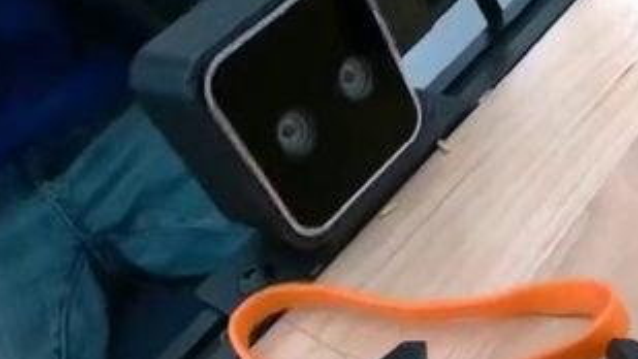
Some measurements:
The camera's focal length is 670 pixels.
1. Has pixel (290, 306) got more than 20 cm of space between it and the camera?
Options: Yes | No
No
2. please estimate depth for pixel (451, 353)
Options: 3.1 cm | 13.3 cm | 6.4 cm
13.3 cm
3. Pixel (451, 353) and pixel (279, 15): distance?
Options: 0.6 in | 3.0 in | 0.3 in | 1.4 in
3.0 in
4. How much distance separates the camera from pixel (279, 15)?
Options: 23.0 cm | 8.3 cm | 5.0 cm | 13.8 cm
13.8 cm
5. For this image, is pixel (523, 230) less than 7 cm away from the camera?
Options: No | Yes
No
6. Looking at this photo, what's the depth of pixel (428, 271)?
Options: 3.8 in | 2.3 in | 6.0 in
6.0 in
